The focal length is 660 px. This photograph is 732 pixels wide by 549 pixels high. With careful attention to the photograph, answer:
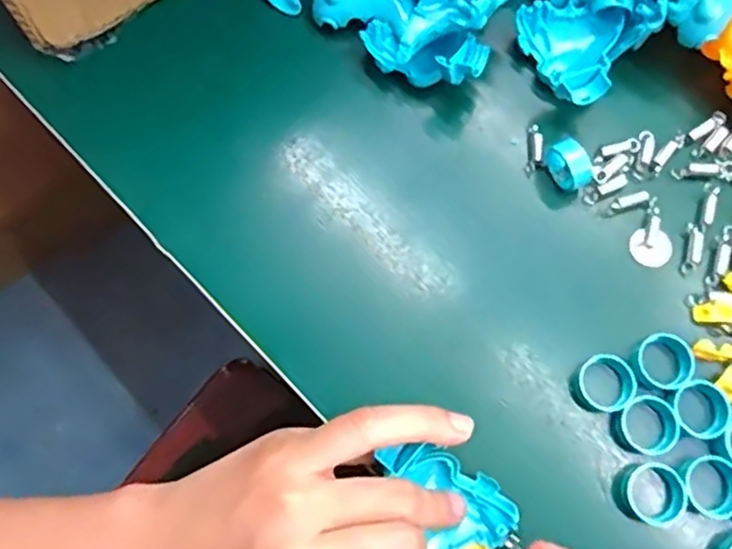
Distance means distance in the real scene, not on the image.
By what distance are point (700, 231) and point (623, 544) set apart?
15.5cm

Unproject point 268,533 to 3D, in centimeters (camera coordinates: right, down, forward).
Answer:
(-3.5, 9.4, 24.7)

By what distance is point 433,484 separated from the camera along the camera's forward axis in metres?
0.300

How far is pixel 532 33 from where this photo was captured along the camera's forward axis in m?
0.353

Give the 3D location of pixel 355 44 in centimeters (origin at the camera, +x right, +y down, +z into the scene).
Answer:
(-0.5, -12.9, 36.2)

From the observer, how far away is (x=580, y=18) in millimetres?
350

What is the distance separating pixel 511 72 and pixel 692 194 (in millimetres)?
119

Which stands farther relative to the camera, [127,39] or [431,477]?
[127,39]

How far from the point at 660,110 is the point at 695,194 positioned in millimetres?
63

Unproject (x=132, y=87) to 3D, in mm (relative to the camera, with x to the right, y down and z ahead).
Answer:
(-143, -116, 404)

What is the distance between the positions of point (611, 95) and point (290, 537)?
0.286m

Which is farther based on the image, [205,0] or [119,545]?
[205,0]

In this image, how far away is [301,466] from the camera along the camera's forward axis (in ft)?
0.851

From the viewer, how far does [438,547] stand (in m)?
0.289

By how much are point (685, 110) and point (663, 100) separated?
1.4 cm

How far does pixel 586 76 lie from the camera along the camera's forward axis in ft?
1.083

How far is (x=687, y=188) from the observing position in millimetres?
337

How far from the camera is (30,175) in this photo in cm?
82.1

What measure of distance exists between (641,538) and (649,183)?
0.174 meters

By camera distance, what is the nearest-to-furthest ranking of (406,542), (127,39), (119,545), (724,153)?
(406,542)
(119,545)
(724,153)
(127,39)

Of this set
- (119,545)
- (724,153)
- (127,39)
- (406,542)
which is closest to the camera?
(406,542)

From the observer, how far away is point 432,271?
13.03 inches
